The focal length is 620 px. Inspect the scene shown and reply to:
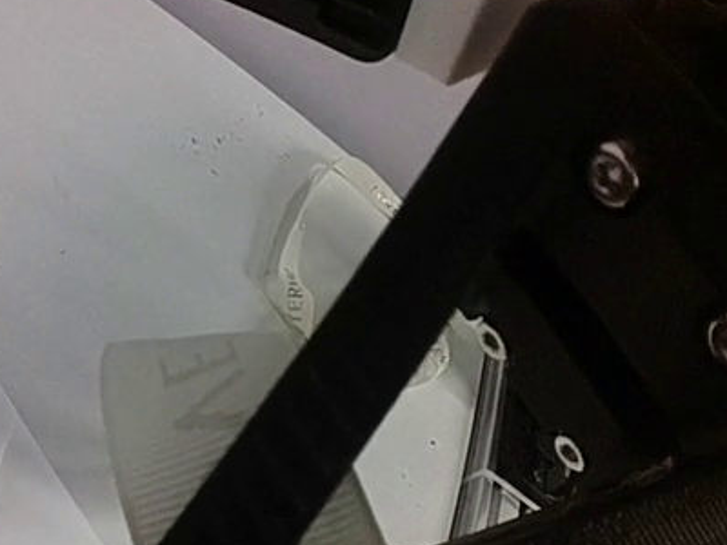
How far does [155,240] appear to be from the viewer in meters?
0.36

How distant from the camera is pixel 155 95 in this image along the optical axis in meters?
0.46

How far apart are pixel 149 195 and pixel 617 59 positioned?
1.226 ft

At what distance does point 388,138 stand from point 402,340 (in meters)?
0.58

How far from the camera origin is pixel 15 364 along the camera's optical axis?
0.26 metres

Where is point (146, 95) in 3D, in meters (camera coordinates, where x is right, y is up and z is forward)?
(-0.167, 0.142, 0.453)

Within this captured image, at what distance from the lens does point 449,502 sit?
39.5 centimetres

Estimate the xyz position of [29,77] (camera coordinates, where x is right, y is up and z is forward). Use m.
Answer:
(-0.232, 0.144, 0.381)

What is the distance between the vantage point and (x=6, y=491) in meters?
0.19

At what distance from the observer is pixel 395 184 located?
2.078 feet

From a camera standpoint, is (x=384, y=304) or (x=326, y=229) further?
(x=326, y=229)

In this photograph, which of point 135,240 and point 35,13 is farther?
point 35,13

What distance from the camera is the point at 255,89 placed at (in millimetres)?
570

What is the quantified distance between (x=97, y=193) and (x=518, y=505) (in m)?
0.36

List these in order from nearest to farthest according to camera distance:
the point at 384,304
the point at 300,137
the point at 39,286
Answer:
the point at 384,304
the point at 39,286
the point at 300,137

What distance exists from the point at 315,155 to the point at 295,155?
0.03 m

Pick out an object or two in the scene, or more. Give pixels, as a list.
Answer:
- ribbon [197, 431]

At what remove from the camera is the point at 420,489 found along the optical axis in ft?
1.26
